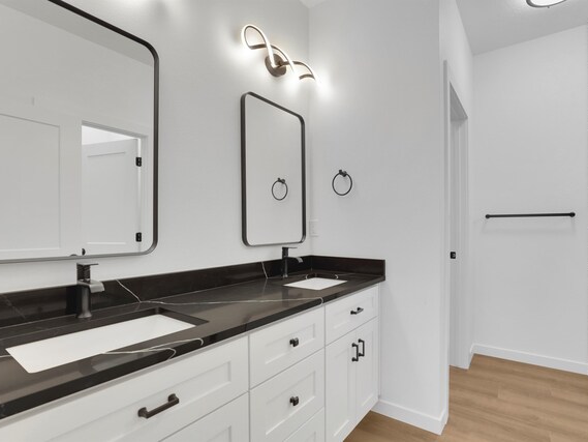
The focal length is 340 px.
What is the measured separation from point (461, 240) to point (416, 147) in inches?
45.8

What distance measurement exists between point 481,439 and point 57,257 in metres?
2.20

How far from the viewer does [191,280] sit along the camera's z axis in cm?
162

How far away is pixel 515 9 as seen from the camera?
7.74 feet

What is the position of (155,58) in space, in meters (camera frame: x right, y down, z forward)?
(-0.59, -0.69, 1.48)

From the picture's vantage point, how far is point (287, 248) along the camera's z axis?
2108 mm

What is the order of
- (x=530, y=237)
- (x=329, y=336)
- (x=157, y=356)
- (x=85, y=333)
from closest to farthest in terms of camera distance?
(x=157, y=356) < (x=85, y=333) < (x=329, y=336) < (x=530, y=237)

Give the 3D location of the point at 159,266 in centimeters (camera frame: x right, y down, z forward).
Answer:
(-58, 20, 151)

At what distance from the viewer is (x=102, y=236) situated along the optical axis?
1.33 metres

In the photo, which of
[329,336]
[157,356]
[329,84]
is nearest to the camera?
[157,356]

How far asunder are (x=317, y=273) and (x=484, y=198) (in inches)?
71.1

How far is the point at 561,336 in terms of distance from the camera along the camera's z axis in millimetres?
2664

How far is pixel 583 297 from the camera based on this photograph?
2.58 m

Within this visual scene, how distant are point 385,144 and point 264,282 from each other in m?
1.10

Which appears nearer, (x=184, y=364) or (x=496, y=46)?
(x=184, y=364)

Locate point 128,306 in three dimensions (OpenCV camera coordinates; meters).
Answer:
(-0.63, 0.33, 1.34)

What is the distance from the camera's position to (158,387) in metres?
0.88

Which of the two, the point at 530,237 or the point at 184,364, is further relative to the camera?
the point at 530,237

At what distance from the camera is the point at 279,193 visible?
2163 millimetres

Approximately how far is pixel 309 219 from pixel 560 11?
91.8 inches

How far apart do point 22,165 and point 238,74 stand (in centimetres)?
114

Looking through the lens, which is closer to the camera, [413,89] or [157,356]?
[157,356]

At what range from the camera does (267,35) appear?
2.09 metres
